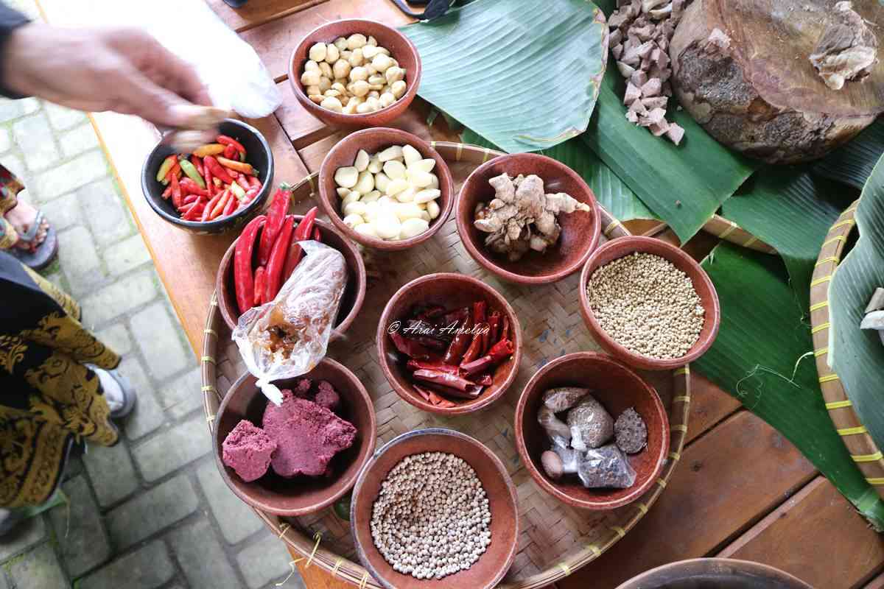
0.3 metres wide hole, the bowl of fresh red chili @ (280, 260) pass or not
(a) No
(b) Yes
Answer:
b
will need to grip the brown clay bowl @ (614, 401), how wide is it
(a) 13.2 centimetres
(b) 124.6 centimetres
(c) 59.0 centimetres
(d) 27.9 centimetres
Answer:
a
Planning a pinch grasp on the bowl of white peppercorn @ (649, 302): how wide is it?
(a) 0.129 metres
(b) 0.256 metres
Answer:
a
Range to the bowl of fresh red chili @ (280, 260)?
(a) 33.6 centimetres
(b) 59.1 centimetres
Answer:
b
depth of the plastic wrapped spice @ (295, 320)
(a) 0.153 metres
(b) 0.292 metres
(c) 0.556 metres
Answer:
c
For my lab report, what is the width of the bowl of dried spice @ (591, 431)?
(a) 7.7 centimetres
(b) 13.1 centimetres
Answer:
b
